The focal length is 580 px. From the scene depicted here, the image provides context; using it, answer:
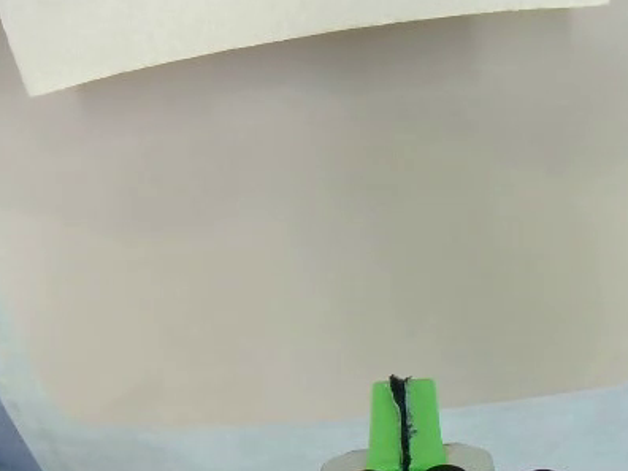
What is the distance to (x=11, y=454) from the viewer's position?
193.1 centimetres

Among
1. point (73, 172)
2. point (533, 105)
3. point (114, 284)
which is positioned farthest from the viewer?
point (114, 284)

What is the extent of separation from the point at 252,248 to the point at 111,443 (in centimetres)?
167.7

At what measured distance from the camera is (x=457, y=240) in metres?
0.420

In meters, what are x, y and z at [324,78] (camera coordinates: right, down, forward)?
(0.006, -0.106, 0.379)

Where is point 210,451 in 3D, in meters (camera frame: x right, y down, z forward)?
(-0.349, 0.701, 1.770)

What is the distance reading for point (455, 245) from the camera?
0.422m

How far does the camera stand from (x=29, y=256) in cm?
46.4

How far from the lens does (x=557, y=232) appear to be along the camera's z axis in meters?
0.410

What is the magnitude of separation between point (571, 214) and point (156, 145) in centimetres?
31.5

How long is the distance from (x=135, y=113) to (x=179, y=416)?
292 mm

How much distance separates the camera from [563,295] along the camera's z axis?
0.433 meters

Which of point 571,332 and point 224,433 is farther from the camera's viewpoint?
point 224,433

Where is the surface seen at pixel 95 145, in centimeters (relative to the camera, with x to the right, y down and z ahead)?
(-16.7, -6.9, 41.4)

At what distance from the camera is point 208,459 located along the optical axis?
1.789m

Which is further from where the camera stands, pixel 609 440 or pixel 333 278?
pixel 609 440

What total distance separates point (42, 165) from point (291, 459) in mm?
1536

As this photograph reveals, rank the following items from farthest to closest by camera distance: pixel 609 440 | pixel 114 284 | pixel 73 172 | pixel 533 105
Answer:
pixel 609 440 → pixel 114 284 → pixel 73 172 → pixel 533 105

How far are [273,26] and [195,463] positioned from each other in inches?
71.31

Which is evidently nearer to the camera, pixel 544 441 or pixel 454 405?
pixel 454 405

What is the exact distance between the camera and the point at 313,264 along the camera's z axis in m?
0.441

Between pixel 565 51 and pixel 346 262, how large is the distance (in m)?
0.224

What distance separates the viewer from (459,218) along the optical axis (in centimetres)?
41.3
